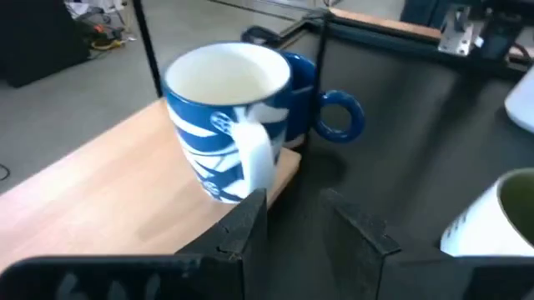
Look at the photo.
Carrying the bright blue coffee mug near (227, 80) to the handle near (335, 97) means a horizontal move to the right in the frame.
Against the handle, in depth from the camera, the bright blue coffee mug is closer.
